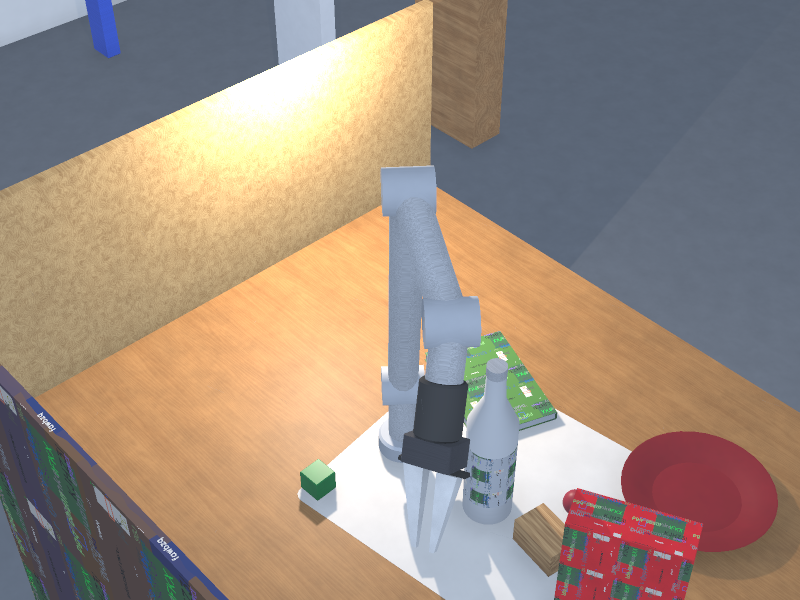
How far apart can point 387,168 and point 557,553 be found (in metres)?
0.634

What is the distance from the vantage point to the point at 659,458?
74.94 inches

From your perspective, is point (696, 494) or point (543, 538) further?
point (696, 494)

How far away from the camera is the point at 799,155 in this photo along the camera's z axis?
12.900 ft

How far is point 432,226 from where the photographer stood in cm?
143.6

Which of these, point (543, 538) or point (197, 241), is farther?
point (197, 241)

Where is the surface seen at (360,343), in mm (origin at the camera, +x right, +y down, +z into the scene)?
(-70, 77, 2117)

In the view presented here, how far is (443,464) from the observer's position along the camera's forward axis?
4.618 feet

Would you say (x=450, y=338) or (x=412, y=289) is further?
(x=412, y=289)

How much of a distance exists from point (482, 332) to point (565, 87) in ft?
7.556

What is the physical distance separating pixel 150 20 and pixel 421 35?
263.6cm

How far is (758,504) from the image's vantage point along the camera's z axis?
1831 mm

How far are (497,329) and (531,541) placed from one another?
49.6cm

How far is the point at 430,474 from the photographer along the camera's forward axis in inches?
74.51

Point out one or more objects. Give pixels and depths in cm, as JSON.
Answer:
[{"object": "cube", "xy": [318, 479], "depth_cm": 183.6}, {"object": "block", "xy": [540, 537], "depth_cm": 174.4}]

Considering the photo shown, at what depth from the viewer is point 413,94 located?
2.317m

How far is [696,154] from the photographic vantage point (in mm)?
3937

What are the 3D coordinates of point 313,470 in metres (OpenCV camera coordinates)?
(-0.133, 0.263, 1.849)
